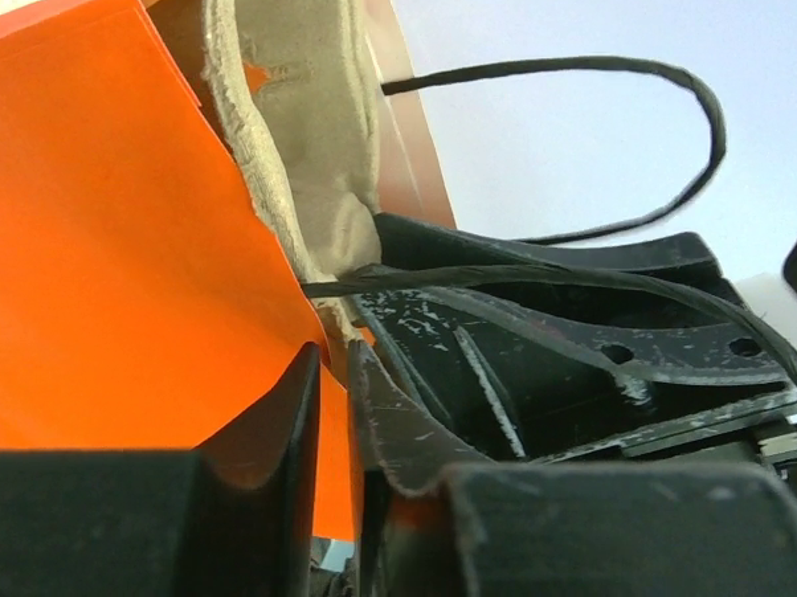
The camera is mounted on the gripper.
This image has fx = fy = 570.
(1) Is 20 centimetres more than the distance from the fingertips to the orange bag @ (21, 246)? True or false?
Solution: true
